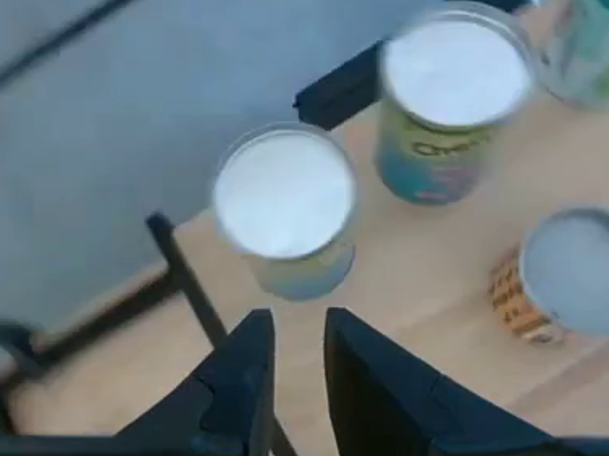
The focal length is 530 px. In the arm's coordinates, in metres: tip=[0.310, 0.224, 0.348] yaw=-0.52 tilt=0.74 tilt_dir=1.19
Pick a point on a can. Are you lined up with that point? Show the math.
Can: pixel (583, 277)
Spot straight below the gripper: (309, 406)
Offset right in the image ~ 0.135 m
Offset up in the image ~ 0.053 m
Image right, in the arm's axes = (cos(yaw), sin(yaw)) = (cos(-0.52), sin(-0.52)) = (0.868, -0.497)
Image up, in the arm's axes = (-sin(yaw), cos(yaw)) = (0.497, 0.868)
Move = offset right * image right + offset up * image up = 0.135 * (0.868, -0.497) + 0.053 * (0.497, 0.868) = (0.144, -0.021) m
Target = tip + move = (0.310, 0.224) + (0.144, -0.021) = (0.454, 0.203) m
Length of the move = sqrt(0.144**2 + (-0.021)**2) = 0.146 m
Lined up (within 0.02 m)? 0.146 >= 0.02, so no
